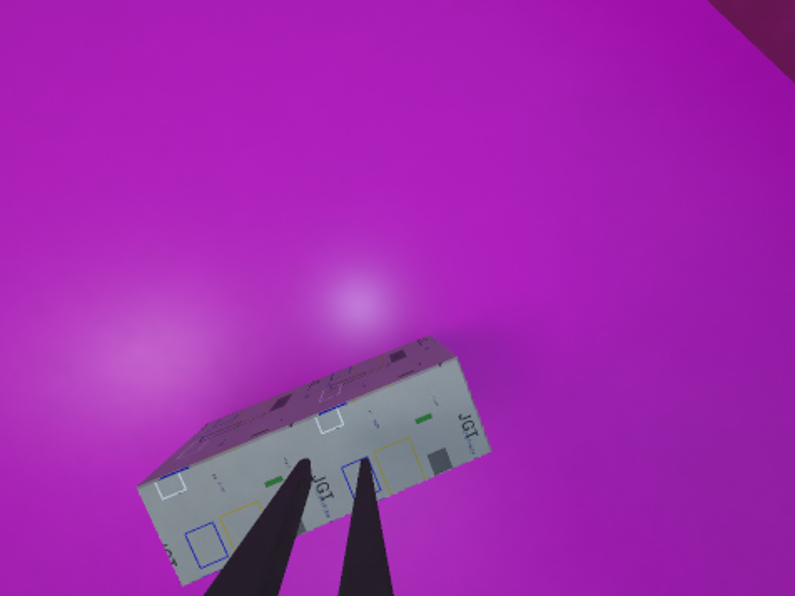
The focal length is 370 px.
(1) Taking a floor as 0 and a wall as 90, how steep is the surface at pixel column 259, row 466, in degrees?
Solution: 0°
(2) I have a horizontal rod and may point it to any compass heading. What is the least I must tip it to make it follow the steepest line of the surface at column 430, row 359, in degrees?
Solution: 89°
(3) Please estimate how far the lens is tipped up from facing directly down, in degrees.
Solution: 6°
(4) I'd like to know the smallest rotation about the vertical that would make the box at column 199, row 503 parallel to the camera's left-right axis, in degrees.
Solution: 21°
